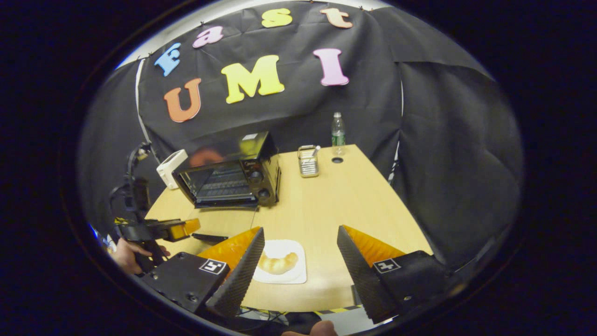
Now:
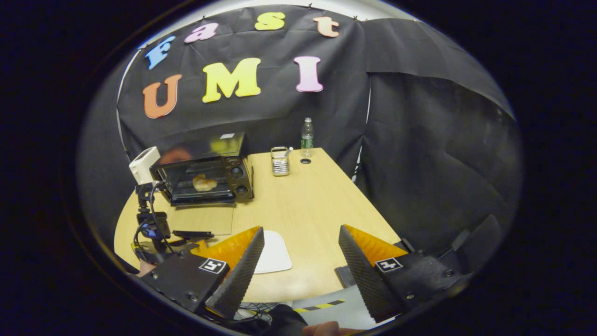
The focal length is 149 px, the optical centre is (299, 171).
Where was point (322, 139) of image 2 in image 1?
[356, 135]
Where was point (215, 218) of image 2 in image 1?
[237, 222]
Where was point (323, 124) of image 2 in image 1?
[355, 119]
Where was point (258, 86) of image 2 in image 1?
[281, 83]
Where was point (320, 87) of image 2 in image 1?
[345, 80]
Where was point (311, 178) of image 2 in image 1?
[342, 178]
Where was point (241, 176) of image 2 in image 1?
[262, 180]
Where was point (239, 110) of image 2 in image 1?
[265, 109]
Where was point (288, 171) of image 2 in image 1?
[317, 172]
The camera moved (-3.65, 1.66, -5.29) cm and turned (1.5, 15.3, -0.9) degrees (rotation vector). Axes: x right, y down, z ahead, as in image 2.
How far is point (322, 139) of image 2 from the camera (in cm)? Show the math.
In image 1: (356, 135)
Lens distortion: too large to triangulate
Depth by eye ≈ 100.9 cm
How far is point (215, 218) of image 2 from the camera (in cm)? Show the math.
In image 1: (237, 222)
Lens distortion: too large to triangulate
Depth by eye ≈ 40.2 cm
